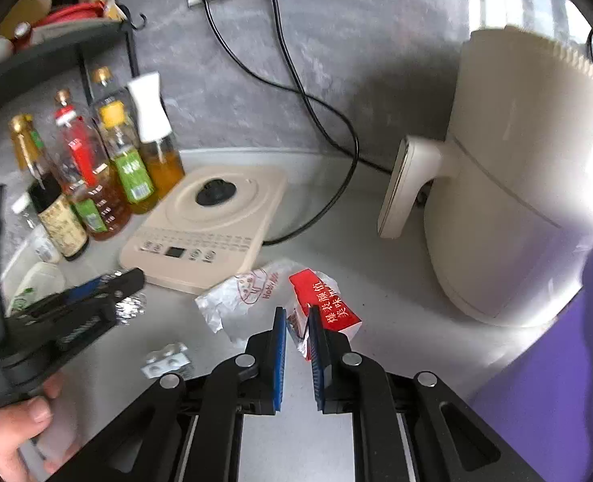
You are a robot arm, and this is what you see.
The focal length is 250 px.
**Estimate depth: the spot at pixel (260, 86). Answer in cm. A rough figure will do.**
Maybe 29 cm.

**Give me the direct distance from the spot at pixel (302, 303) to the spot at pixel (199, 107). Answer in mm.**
It comes to 341 mm.

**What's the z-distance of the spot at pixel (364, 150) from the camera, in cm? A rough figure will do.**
Depth: 33 cm.

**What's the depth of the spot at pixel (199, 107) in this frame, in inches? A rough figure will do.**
Maybe 13 in.

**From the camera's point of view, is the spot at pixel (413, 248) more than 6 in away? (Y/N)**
Y.

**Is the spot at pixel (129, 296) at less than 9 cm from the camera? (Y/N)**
N.

